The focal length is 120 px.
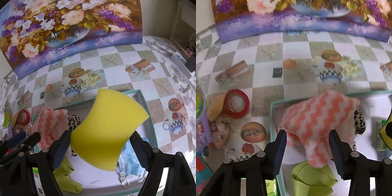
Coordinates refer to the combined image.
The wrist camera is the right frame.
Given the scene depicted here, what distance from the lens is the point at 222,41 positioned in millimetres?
289

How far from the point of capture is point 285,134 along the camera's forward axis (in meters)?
0.110

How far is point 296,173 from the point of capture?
6.47 inches

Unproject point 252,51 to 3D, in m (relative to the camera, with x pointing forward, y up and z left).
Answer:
(0.271, 0.121, 0.111)

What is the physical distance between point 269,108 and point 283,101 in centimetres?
4.5

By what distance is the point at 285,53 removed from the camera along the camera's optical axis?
0.866 ft

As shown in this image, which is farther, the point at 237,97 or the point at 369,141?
the point at 237,97

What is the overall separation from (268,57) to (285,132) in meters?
0.203

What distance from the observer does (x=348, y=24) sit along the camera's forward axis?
27.1 cm

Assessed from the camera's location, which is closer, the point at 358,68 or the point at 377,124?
the point at 377,124

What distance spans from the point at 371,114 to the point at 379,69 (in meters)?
0.144

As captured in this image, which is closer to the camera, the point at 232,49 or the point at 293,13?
the point at 293,13

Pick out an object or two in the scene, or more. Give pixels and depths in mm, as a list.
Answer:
- teal-rimmed white tray [272,116]: 180 mm
- lime-green cloth [316,190]: 147 mm
- red tape roll [237,103]: 221 mm
- pink-and-white zigzag fluffy sock [318,118]: 132 mm

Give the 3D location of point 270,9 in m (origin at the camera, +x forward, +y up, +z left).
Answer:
(0.239, 0.237, 0.071)

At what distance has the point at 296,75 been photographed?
0.792 ft

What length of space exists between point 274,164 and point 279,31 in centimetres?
33.0

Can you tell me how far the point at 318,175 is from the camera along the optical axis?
0.542 ft

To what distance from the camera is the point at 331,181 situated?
15.9cm
